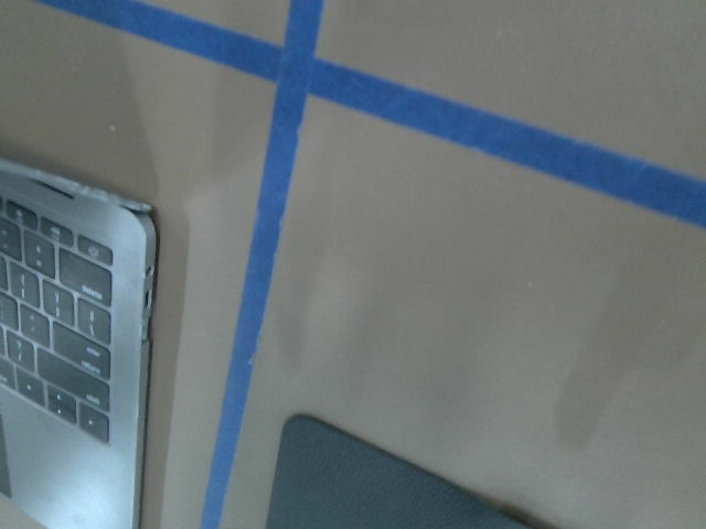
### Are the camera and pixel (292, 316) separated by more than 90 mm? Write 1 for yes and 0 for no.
1

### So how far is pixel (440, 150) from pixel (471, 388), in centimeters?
7.9 cm

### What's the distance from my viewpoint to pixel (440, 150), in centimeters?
14.9 cm

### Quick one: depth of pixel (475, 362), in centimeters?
16.6 cm

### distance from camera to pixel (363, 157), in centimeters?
15.9 cm

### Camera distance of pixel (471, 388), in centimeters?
17.0 cm

